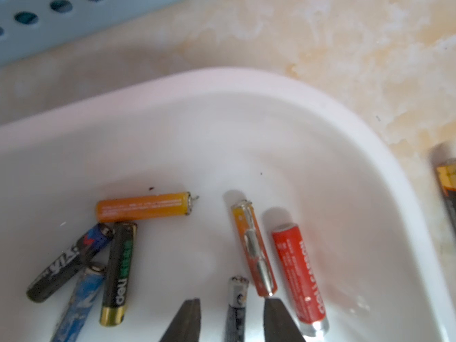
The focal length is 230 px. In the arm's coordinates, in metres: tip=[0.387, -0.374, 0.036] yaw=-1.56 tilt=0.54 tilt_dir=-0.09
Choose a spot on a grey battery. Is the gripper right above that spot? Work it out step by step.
Grey battery: pixel (237, 286)
Spot straight below the gripper: (228, 292)
Gap right in the picture ≈ 0.004 m
Gap up in the picture ≈ 0.003 m
Picture right, in the arm's axes = (cos(yaw), sin(yaw)) = (cos(-1.56), sin(-1.56)) = (0.011, -1.000)
Picture up, in the arm's axes = (-sin(yaw), cos(yaw)) = (1.000, 0.011)
Move = gap right × picture right + gap up × picture up = 0.004 × (0.011, -1.000) + 0.003 × (1.000, 0.011) = (0.003, -0.004) m
Target = tip + move = (0.387, -0.374) + (0.003, -0.004) = (0.390, -0.378) m
Distance to move = √(0.003² + (-0.004)²) = 0.005 m
Lined up (within 0.02 m)? 0.005 < 0.02, so yes
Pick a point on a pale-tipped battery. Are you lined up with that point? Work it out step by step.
Pale-tipped battery: pixel (114, 304)
Spot straight below the gripper: (228, 292)
Gap right in the picture ≈ -0.053 m
Gap up in the picture ≈ -0.001 m
Picture right, in the arm's axes = (cos(yaw), sin(yaw)) = (cos(-1.56), sin(-1.56)) = (0.011, -1.000)
Picture up, in the arm's axes = (-sin(yaw), cos(yaw)) = (1.000, 0.011)
Move = gap right × picture right + gap up × picture up = -0.053 × (0.011, -1.000) + (-0.001) × (1.000, 0.011) = (-0.002, 0.053) m
Target = tip + move = (0.387, -0.374) + (-0.002, 0.053) = (0.385, -0.321) m
Distance to move = √((-0.002)² + 0.053²) = 0.053 m
Lined up (within 0.02 m)? 0.053 ≥ 0.02, so no
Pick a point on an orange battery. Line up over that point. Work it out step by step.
Orange battery: pixel (173, 204)
Spot straight below the gripper: (228, 292)
Gap right in the picture ≈ -0.027 m
Gap up in the picture ≈ 0.041 m
Picture right, in the arm's axes = (cos(yaw), sin(yaw)) = (cos(-1.56), sin(-1.56)) = (0.011, -1.000)
Picture up, in the arm's axes = (-sin(yaw), cos(yaw)) = (1.000, 0.011)
Move = gap right × picture right + gap up × picture up = -0.027 × (0.011, -1.000) + 0.041 × (1.000, 0.011) = (0.041, 0.027) m
Target = tip + move = (0.387, -0.374) + (0.041, 0.027) = (0.428, -0.347) m
Distance to move = √(0.041² + 0.027²) = 0.049 m
Lined up to begin with (within 0.02 m)? 0.049 ≥ 0.02, so no
